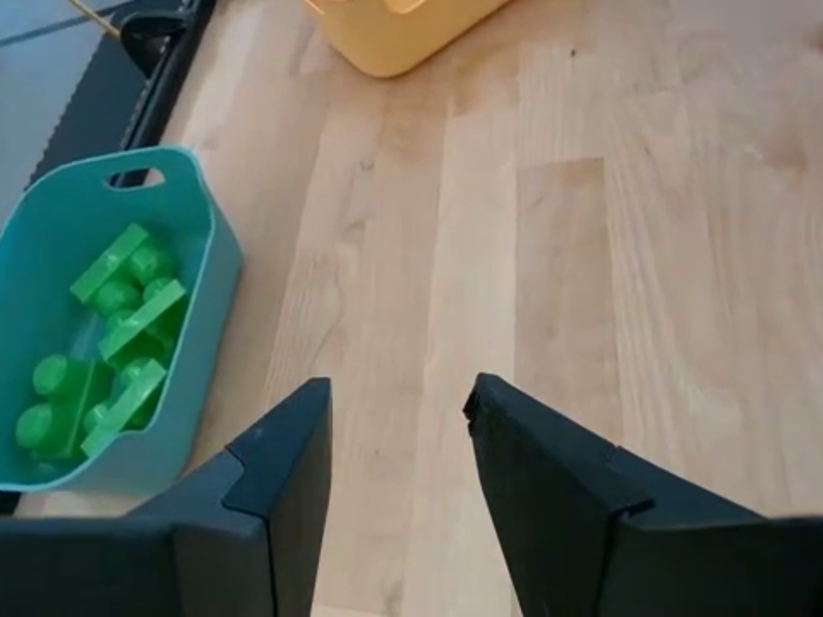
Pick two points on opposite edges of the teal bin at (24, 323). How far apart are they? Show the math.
Real size ≈ 20.5 cm
Edge pixels: (34, 490), (129, 152)
Size in pixels = √((129 − 34)² + (490 − 152)²) = 351 px
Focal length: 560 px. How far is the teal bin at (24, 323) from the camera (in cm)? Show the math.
Distance from the camera = focal length × real size ÷ size in pixels = 560 × 20.5 ÷ 351 = 32.7 cm
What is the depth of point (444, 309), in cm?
30.6
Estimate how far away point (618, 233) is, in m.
0.291
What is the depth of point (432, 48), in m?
0.397
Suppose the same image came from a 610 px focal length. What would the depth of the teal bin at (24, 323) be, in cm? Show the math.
Distance from the camera = focal length × real size ÷ size in pixels = 610 × 20.5 ÷ 351 = 35.6 cm
